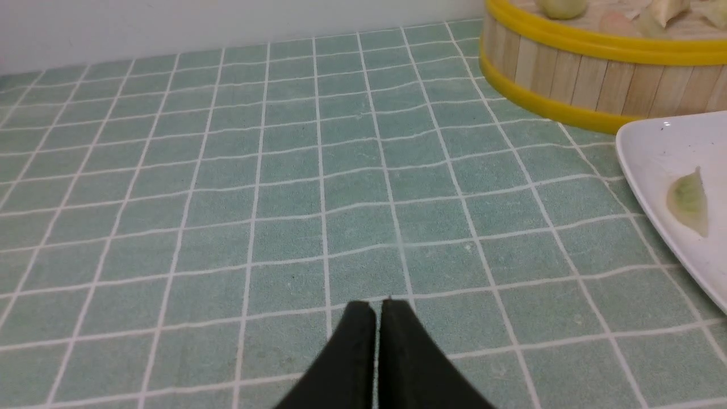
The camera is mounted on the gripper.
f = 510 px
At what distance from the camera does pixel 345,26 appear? 0.552 m
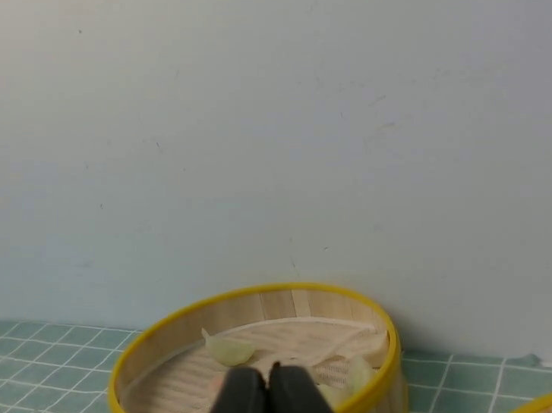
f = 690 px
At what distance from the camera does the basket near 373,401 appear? 0.518 m
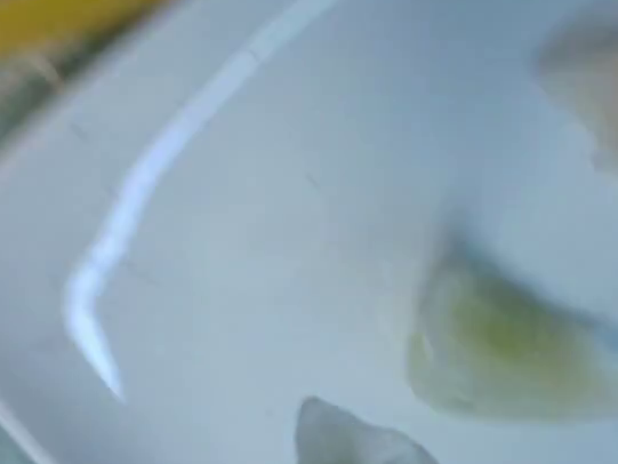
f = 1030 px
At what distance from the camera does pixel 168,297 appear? 0.223 m
